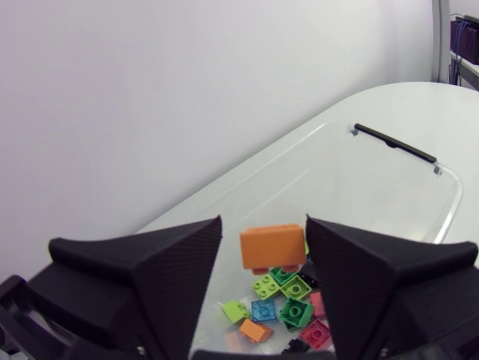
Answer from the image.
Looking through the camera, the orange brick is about 4 inches away.
